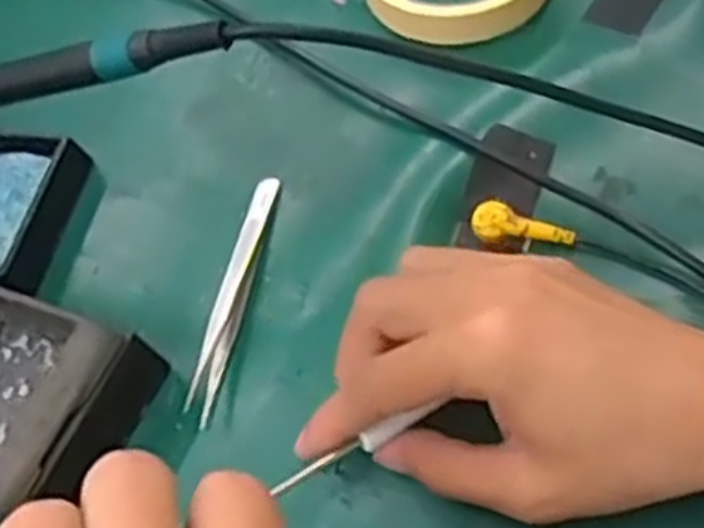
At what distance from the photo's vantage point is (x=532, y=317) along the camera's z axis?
1.009 feet

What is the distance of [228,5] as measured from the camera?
48.3 cm

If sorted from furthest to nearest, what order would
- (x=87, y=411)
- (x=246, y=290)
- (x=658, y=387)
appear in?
1. (x=246, y=290)
2. (x=87, y=411)
3. (x=658, y=387)

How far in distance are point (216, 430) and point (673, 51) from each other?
0.779 feet

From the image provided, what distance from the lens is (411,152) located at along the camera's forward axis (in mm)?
418

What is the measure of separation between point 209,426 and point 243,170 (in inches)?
4.62

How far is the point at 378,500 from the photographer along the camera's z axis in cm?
35.6

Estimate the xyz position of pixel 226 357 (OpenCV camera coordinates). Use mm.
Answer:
(-45, 34, 395)

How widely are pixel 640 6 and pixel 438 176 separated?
127mm

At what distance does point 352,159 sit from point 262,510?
0.225m

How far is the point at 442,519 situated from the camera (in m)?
0.347

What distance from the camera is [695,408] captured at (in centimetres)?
30.0

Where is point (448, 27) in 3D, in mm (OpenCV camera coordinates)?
(42, -104, 438)

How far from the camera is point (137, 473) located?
225 mm

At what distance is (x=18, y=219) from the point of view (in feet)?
1.421

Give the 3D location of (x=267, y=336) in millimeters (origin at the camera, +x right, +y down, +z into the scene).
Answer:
(-31, 27, 394)

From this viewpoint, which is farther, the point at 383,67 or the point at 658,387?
the point at 383,67

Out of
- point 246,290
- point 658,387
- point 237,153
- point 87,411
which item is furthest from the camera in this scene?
point 237,153

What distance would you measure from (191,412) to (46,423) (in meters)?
0.051

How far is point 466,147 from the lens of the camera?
1.345 feet

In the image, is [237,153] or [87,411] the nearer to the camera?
[87,411]

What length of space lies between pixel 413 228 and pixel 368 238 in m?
0.018

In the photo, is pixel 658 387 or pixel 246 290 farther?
pixel 246 290
